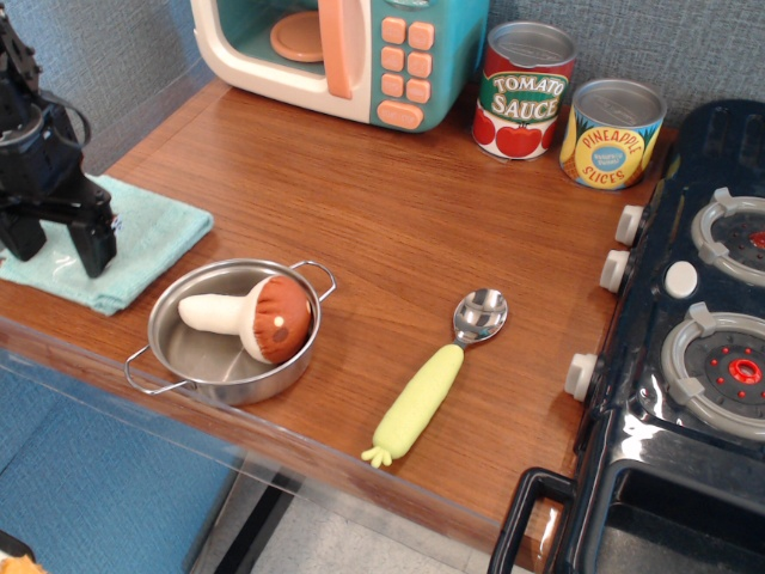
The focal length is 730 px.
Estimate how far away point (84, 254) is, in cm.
47.0
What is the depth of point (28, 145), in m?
0.42
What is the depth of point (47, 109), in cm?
43.4
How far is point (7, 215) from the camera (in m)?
0.47
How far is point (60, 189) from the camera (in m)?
0.45
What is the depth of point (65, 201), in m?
0.44
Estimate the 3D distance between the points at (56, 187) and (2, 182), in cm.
3.0
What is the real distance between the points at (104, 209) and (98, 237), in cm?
2.3
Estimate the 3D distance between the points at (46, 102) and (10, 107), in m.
0.04
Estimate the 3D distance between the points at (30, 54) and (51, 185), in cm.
7.8
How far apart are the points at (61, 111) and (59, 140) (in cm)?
1.7
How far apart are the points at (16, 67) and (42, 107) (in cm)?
5.0
